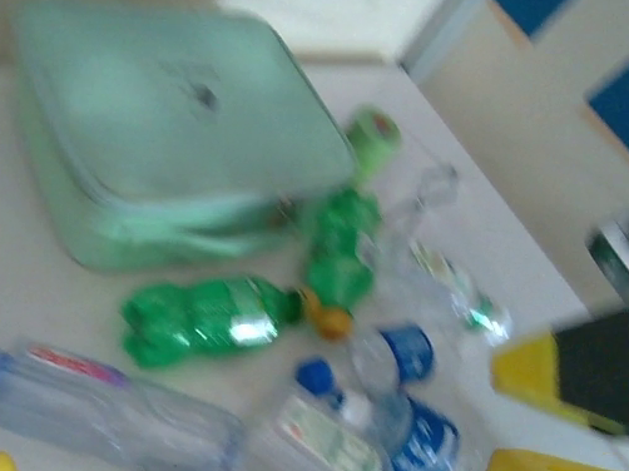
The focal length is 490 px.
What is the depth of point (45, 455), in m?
0.315
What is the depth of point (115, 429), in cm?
29.2
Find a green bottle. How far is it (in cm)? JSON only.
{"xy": [234, 313], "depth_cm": 35.2}
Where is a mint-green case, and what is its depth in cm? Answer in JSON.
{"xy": [179, 132], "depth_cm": 37.9}
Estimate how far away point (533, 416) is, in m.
0.500
